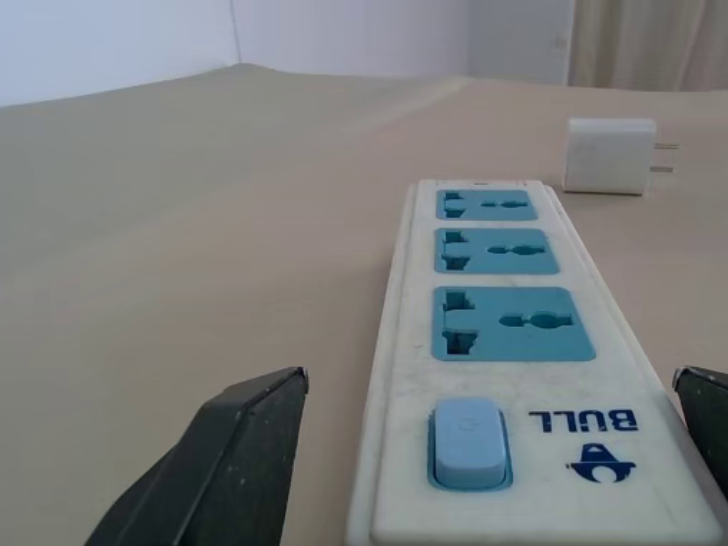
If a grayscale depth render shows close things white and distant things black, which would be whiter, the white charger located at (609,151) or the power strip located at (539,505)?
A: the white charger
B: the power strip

B

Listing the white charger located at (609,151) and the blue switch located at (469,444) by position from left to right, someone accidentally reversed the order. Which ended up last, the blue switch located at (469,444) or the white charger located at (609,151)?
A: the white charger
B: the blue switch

B

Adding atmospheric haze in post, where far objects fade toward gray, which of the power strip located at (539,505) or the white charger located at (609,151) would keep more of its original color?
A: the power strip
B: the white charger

A

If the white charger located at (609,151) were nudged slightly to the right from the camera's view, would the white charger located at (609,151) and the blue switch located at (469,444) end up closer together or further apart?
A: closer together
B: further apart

B

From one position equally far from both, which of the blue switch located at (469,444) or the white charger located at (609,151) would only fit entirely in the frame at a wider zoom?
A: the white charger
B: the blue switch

A

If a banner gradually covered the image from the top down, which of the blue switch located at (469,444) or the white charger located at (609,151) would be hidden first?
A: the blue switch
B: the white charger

B

